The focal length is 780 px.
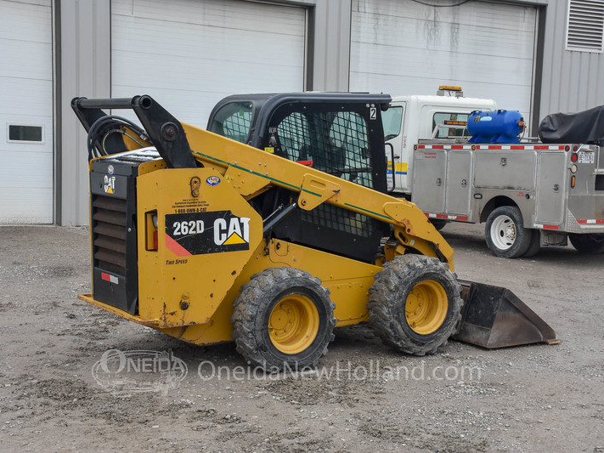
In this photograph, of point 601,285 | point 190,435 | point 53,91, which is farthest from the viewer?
point 53,91

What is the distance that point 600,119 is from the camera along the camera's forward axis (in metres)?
11.6

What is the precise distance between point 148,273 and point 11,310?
3.21 m

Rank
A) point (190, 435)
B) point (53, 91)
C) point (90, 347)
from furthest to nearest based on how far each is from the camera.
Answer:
point (53, 91), point (90, 347), point (190, 435)

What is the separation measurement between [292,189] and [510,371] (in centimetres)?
232

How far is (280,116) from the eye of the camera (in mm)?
6435

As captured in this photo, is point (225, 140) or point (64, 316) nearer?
point (225, 140)

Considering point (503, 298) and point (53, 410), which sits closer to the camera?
point (53, 410)

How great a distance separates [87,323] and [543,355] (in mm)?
4325

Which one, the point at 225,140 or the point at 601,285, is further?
the point at 601,285

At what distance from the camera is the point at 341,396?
5592 millimetres

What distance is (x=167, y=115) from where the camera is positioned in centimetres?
548

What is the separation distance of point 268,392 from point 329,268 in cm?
135

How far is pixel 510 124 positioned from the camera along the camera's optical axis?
41.0ft

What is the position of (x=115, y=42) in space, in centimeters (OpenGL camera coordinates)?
(-358, 352, -1482)

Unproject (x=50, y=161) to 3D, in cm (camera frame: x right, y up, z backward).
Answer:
(-473, 123, -1454)

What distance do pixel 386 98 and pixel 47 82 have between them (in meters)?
9.39

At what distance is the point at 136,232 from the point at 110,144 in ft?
3.69

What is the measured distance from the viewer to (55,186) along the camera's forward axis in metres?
14.6

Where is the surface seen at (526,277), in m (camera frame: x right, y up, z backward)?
(3.14, -0.71, -10.95)

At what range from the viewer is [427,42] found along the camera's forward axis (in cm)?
1818

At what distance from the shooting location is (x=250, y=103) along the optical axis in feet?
22.1

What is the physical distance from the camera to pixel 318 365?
6379mm
